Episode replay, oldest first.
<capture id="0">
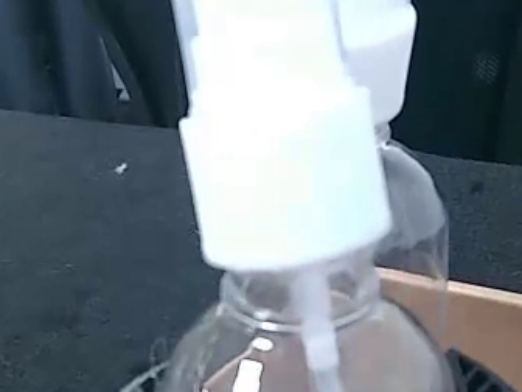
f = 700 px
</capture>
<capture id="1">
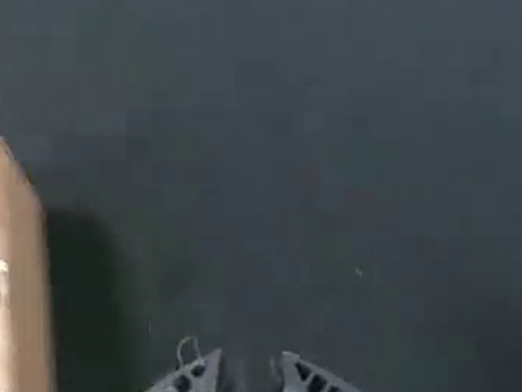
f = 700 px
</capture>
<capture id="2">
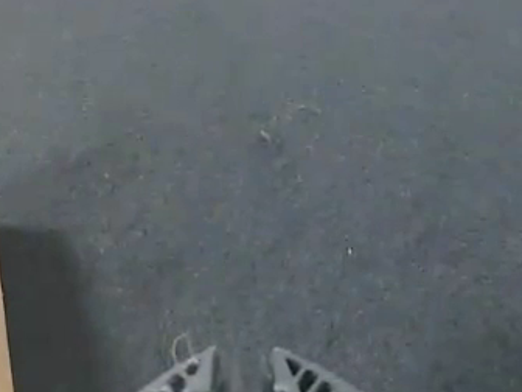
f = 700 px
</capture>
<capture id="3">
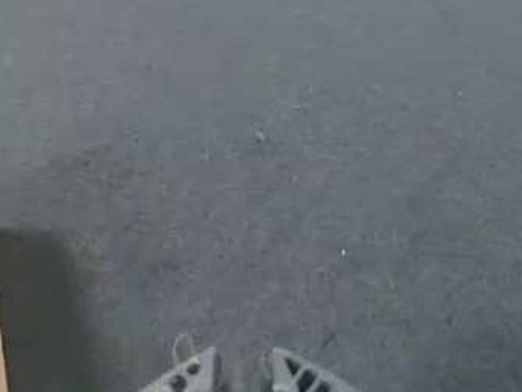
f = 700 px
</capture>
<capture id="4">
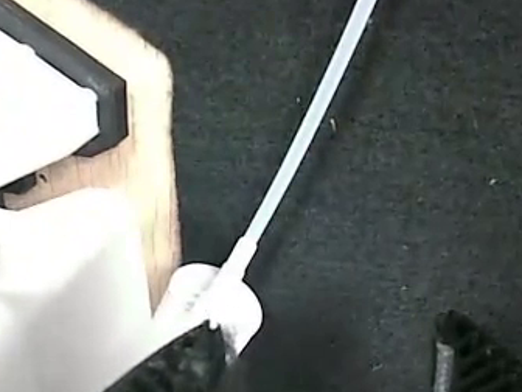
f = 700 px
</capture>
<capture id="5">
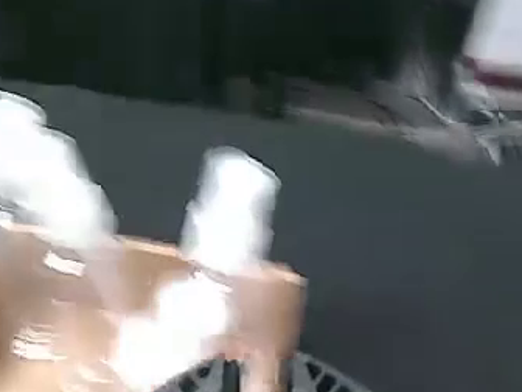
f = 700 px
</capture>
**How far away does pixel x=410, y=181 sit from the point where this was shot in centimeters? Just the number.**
44.9

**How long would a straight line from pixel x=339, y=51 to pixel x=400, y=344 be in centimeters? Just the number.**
136.8

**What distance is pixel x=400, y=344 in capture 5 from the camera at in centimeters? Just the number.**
35.9

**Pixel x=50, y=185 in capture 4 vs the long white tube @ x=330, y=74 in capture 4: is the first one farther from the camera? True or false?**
True.

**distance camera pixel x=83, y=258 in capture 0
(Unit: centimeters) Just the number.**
30.3

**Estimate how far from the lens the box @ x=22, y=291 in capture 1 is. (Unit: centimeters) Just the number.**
24.9

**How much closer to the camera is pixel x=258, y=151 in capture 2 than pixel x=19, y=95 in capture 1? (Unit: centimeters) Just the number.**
6.0

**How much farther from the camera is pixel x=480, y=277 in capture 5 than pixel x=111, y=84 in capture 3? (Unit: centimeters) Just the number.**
8.7

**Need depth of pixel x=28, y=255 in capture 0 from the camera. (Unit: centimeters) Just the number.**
31.3

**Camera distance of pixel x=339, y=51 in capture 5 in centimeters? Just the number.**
166.0

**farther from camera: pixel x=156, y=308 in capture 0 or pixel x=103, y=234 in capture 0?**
pixel x=103, y=234 in capture 0

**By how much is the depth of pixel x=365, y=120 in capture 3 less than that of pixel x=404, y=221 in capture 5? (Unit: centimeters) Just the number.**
15.5

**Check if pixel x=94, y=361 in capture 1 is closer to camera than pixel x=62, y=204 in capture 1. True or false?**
True.

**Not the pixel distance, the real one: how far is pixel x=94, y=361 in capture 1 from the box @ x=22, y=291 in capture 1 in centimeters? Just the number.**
3.6

